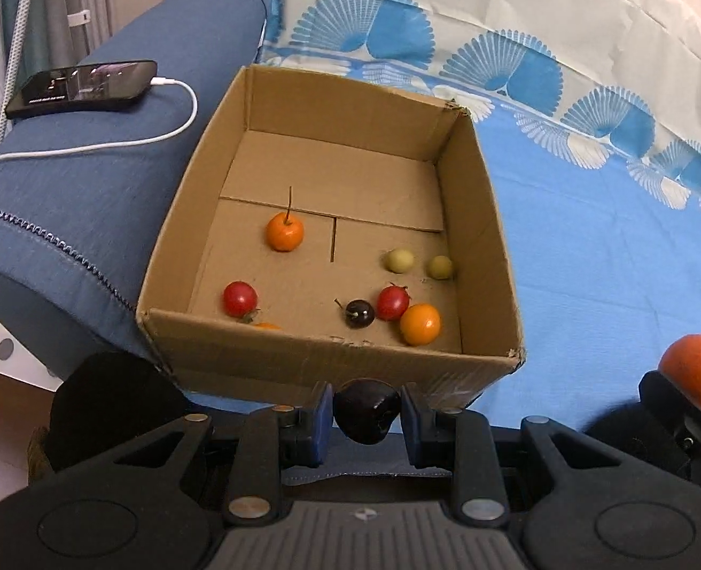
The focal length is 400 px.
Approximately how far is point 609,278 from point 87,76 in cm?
73.1

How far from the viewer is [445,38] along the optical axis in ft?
2.093

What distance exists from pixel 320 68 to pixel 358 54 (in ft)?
0.257

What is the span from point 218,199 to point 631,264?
0.640 metres

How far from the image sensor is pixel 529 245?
52.4cm

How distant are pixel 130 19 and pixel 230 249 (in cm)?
89.7

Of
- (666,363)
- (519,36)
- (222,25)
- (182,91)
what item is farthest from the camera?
(519,36)

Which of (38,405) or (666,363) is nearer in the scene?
(666,363)

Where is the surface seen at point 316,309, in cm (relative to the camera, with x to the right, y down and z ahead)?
(-3.3, 2.3, 38.1)

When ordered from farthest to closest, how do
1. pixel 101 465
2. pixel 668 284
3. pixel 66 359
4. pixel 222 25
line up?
pixel 668 284 → pixel 222 25 → pixel 66 359 → pixel 101 465

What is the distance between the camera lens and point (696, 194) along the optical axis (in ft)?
2.534

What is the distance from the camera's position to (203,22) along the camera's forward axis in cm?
44.0

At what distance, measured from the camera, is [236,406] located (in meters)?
0.345

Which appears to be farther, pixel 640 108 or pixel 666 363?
pixel 640 108

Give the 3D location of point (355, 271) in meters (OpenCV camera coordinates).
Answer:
(0.005, -0.014, 0.414)

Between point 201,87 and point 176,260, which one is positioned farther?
point 201,87

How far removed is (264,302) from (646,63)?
3.036ft

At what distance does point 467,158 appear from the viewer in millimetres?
432

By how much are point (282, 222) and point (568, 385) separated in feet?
1.225

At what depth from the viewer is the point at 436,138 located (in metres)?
0.494

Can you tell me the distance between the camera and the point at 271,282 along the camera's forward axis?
1.267 ft

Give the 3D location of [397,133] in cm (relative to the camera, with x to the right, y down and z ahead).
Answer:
(6.0, -19.8, 49.3)

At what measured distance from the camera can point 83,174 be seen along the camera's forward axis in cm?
25.8
